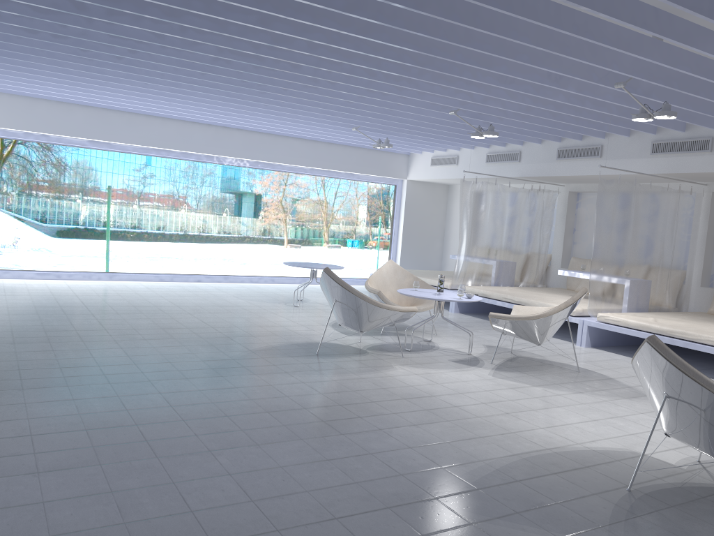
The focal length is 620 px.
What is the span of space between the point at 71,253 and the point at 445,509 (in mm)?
9330

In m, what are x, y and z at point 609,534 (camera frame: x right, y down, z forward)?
(1.02, 1.08, 2.50)

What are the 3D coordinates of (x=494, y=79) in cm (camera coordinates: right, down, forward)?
(120, -164, 541)

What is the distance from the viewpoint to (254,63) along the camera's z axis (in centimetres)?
538

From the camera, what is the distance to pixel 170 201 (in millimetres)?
11034

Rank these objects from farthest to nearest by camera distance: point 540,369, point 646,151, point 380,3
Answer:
point 646,151 → point 540,369 → point 380,3

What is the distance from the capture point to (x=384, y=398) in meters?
4.19

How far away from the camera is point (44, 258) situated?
398 inches

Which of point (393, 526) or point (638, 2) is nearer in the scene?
point (393, 526)

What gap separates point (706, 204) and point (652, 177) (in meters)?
0.76

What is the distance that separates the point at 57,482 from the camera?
8.41 feet

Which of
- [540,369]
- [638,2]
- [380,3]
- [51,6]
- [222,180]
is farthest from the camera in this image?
[222,180]

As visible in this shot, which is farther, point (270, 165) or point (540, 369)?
point (270, 165)

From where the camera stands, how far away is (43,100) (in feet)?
27.2

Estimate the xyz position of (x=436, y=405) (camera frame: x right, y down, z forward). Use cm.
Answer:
(53, 91, 411)

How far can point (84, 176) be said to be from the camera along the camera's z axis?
10273mm

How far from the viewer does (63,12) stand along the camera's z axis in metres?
4.59

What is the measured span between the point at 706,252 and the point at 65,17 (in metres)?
7.42

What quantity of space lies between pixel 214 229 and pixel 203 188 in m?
0.78

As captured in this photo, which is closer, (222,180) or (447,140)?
(447,140)

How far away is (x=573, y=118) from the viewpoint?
6973 mm

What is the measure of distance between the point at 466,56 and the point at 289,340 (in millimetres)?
2955

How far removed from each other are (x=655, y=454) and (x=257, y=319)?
4.39 m
